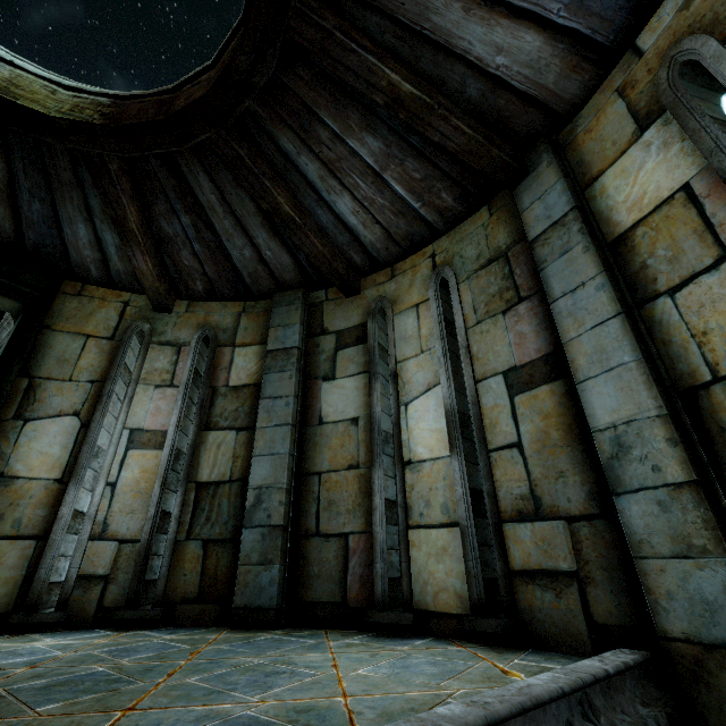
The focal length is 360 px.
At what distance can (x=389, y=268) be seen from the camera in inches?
199

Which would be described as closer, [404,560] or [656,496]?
[656,496]

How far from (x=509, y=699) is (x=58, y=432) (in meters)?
5.17

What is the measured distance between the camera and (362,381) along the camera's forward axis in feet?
14.7

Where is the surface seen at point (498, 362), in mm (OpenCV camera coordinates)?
(1284, -5, 3439)

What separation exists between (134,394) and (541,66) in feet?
18.5

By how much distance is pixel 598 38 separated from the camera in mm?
2873

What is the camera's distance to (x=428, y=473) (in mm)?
3559

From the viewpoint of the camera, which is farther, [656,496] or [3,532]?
[3,532]

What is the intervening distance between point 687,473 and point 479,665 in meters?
1.63

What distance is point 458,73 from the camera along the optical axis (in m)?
3.07

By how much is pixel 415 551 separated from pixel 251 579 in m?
1.72

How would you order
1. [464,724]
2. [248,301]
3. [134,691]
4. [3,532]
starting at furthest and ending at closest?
[248,301], [3,532], [134,691], [464,724]

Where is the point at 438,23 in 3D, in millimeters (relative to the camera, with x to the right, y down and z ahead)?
(578, -2601, 2779)

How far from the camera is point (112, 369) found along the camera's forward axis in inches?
191

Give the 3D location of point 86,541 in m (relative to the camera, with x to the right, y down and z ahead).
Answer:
(-2.99, 1.93, 3.93)

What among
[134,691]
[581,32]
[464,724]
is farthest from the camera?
[581,32]

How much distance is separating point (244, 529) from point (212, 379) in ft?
6.84

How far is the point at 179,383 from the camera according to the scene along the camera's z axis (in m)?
4.98

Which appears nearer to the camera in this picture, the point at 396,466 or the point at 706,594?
the point at 706,594

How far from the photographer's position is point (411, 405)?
13.1ft

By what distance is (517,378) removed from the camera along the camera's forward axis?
10.6 feet

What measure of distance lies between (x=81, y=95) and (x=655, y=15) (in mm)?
4751
